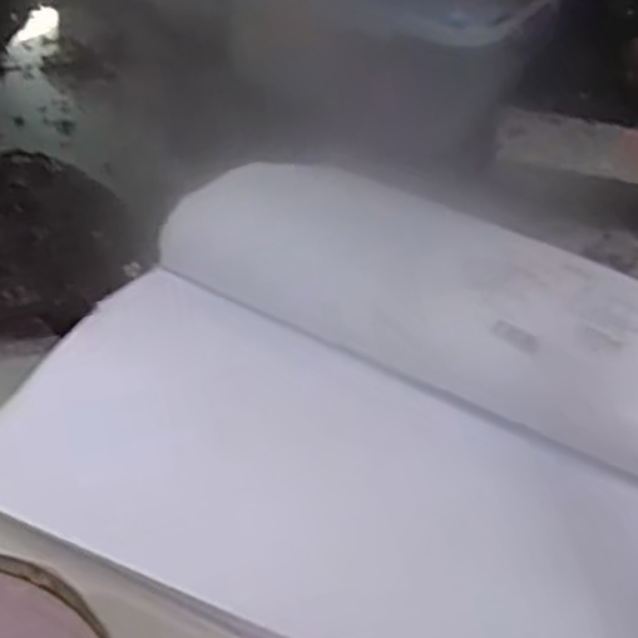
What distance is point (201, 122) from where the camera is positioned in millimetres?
875

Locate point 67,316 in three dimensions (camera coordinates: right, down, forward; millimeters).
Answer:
(-171, -2, 609)

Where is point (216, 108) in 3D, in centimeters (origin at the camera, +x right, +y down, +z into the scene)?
(-10.3, -21.0, 88.7)

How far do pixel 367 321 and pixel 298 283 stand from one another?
0.201ft

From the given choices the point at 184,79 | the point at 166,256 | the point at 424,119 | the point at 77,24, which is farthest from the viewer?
the point at 77,24

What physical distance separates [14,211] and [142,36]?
1.256 feet

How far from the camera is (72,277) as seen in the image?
2.057 ft

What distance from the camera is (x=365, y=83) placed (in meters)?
0.841

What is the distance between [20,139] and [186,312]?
30.6 centimetres

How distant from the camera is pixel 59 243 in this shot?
650 mm

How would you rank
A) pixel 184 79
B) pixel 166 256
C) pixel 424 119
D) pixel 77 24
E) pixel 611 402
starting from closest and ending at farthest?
1. pixel 611 402
2. pixel 166 256
3. pixel 424 119
4. pixel 184 79
5. pixel 77 24

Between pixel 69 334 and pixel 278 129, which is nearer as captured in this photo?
pixel 69 334

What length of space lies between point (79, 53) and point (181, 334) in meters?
0.467

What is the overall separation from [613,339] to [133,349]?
32.8cm

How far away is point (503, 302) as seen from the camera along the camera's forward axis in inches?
24.69

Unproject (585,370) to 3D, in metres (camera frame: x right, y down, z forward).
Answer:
(0.173, 0.033, 0.593)

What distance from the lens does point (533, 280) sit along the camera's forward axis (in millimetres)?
665

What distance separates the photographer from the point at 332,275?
65.4cm

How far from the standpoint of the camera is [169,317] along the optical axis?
2.094ft

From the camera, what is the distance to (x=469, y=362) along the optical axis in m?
0.601

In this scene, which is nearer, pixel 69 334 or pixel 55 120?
pixel 69 334

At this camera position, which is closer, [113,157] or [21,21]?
[113,157]

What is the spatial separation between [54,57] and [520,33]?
48.3 cm
